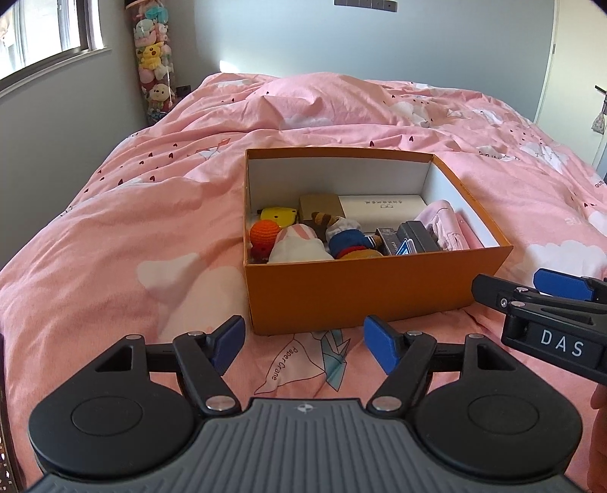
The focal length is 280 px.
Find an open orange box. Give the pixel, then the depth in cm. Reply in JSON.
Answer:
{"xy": [360, 288], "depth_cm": 26.1}

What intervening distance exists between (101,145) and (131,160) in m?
1.303

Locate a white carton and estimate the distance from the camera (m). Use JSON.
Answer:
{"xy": [381, 211], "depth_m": 0.422}

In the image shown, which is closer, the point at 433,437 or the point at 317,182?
the point at 433,437

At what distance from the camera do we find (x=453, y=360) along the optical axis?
3.41 inches

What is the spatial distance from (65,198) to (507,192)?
5.743 feet

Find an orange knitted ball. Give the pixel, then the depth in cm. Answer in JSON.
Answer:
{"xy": [264, 232], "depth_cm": 35.0}

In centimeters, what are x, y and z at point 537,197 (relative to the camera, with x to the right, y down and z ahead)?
(38.2, -9.4, 34.1)

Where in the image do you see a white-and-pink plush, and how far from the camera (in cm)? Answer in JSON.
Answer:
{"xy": [298, 247], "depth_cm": 29.8}

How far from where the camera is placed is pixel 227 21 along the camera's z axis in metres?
1.429

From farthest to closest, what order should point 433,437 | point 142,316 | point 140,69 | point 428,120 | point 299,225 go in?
point 140,69, point 428,120, point 299,225, point 142,316, point 433,437

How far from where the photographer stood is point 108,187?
0.412 metres

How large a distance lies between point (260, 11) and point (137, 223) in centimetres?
196.3

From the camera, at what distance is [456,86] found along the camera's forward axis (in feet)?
5.535

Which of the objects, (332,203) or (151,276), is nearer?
(151,276)

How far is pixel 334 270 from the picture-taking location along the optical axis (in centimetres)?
23.5

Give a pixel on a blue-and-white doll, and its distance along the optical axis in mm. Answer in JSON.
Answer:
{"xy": [347, 235], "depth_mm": 341}

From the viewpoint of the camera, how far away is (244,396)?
0.233 meters

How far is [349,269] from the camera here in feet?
0.777

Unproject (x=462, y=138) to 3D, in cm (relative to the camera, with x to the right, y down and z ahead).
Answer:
(46.4, -33.8, 69.1)

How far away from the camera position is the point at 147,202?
320 mm

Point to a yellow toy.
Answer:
(278, 215)

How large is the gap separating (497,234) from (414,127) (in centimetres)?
40.0
